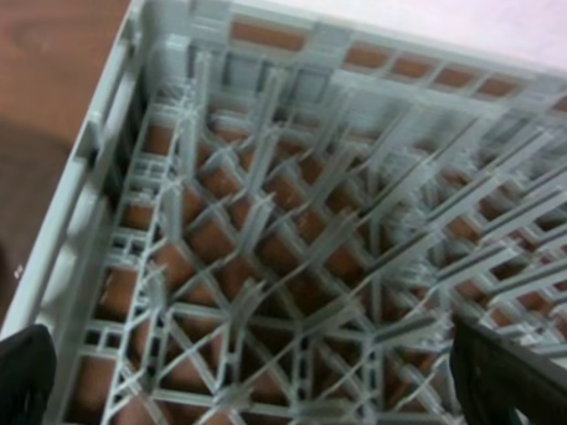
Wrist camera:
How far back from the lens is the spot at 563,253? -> approx. 0.376 meters
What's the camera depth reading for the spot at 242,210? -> approx. 0.324 meters
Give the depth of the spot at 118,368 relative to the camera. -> approx. 0.245 meters
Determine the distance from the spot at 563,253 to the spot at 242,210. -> approx. 0.285 meters
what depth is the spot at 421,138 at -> approx. 0.406 meters
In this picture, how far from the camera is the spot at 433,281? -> approx. 0.330 meters
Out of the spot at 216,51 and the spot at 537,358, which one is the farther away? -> the spot at 216,51
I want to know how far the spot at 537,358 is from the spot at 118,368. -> approx. 0.237 meters
